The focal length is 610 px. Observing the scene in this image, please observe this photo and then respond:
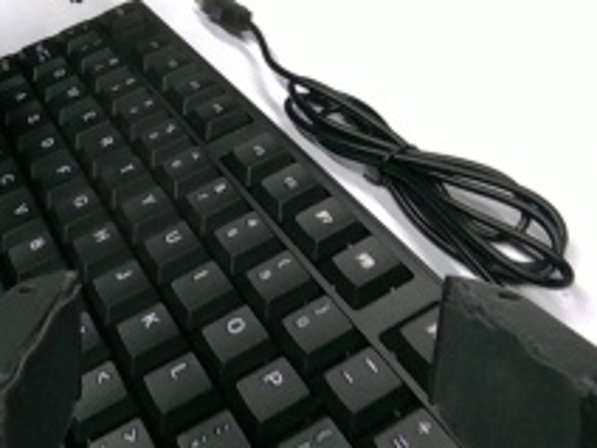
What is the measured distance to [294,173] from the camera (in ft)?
0.63

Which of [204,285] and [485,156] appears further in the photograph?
[485,156]

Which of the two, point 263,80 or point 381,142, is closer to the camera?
point 381,142

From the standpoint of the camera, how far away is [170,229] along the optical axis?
0.18 metres

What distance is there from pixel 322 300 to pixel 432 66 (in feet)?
0.47

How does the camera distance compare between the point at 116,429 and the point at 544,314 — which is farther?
the point at 116,429

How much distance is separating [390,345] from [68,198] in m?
0.11

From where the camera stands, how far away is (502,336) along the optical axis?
0.09 metres

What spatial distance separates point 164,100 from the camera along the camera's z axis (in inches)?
9.25

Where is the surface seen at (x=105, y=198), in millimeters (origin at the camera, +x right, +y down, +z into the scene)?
(-65, -9, 199)

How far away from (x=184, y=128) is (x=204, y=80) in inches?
1.00

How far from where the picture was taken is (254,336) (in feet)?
0.51

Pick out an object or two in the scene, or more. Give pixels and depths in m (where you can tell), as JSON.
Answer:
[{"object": "keyboard", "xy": [164, 212], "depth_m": 0.187}, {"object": "cable", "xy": [429, 195]}]

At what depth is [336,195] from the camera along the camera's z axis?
0.19m

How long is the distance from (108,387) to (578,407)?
0.363ft

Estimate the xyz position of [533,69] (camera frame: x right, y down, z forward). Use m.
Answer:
(0.089, -0.059, 0.260)

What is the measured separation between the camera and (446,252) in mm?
197

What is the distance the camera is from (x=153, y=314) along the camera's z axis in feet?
0.53
